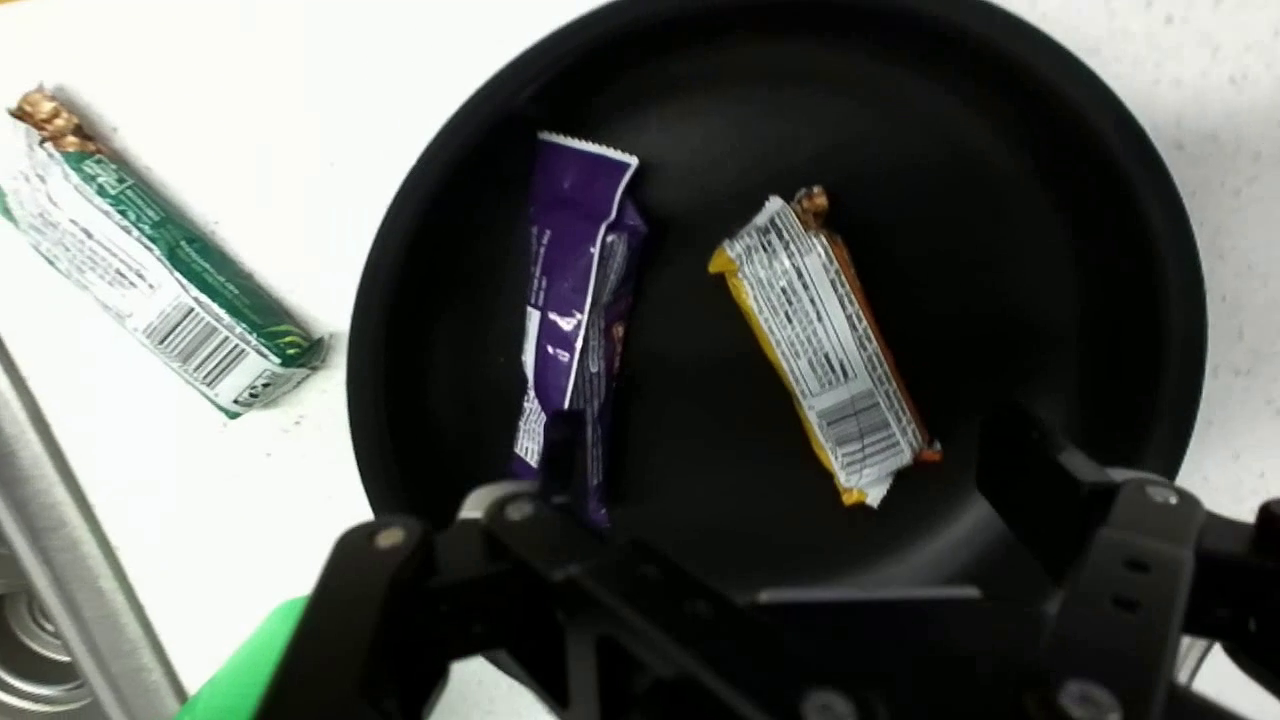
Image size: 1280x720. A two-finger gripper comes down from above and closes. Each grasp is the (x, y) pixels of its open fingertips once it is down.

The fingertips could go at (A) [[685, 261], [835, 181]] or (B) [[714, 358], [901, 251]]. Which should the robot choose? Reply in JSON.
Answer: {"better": "B", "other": "off_balance"}

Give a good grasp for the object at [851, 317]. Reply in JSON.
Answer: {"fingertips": [[760, 388], [901, 315]]}

